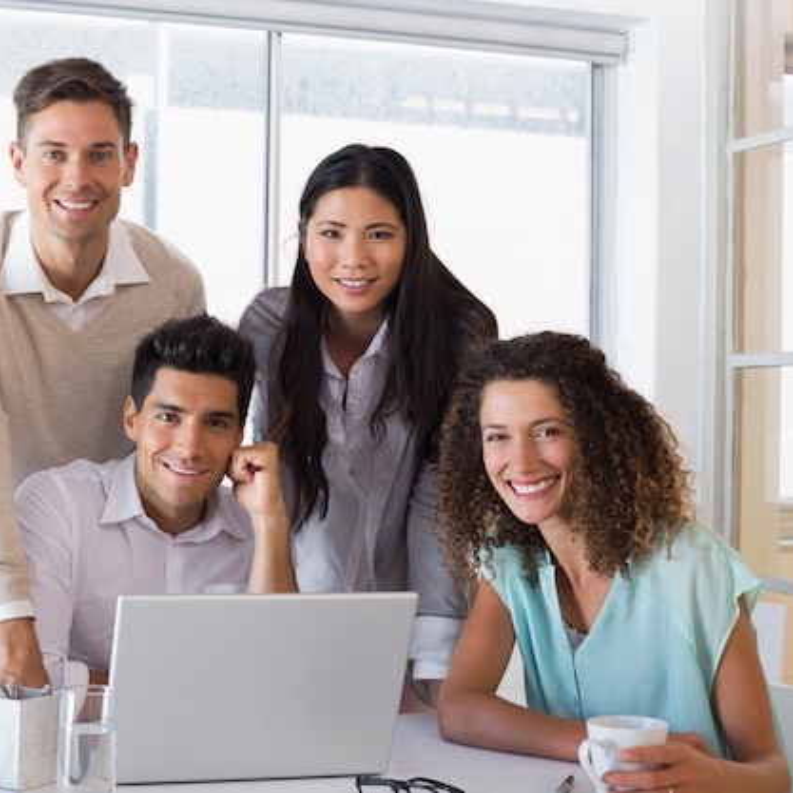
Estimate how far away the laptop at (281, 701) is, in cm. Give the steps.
Edges: (109, 689), (402, 689)
Physical size ~ 31.6 cm
Size in pixels = 402 - 109 = 293 px
Focal length ~ 1390 px
Distance = focal length * physical size / size in pixels = 1390 * 31.6 / 293 = 149.9 cm
